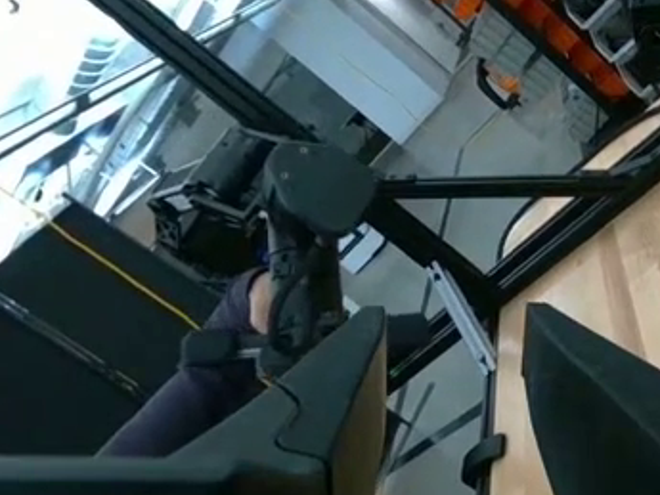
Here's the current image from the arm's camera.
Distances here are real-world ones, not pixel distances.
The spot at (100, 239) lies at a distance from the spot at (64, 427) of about 2.4 feet.
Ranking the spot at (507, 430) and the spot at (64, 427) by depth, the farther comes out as the spot at (64, 427).
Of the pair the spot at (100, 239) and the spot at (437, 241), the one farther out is the spot at (100, 239).
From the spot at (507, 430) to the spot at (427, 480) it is 6.1 feet.
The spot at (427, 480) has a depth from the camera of 7.6 feet.
